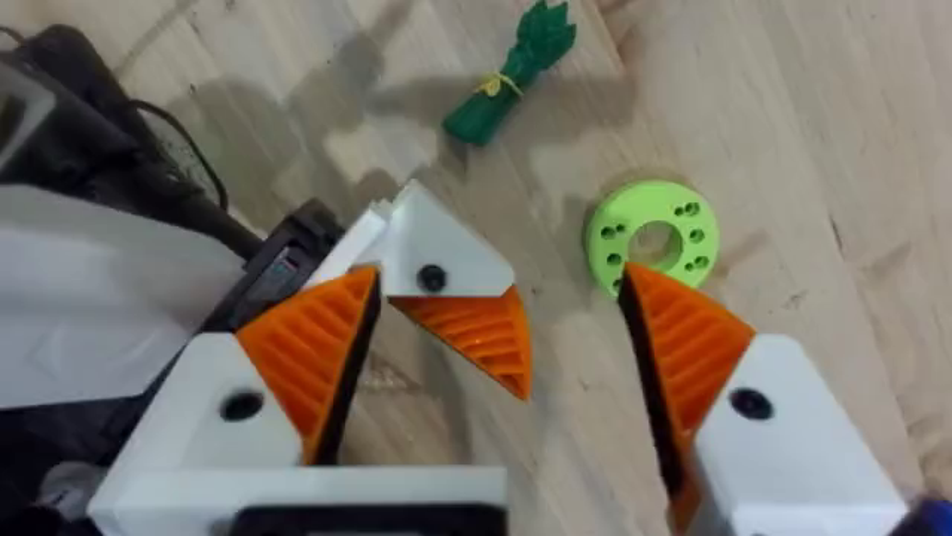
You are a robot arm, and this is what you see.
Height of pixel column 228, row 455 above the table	29.7 cm
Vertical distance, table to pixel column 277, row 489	30.5 cm
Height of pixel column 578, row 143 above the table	0.0 cm
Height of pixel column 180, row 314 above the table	20.6 cm
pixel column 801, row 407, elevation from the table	29.0 cm
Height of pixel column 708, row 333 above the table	26.7 cm
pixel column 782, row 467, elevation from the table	30.2 cm
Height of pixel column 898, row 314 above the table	0.0 cm
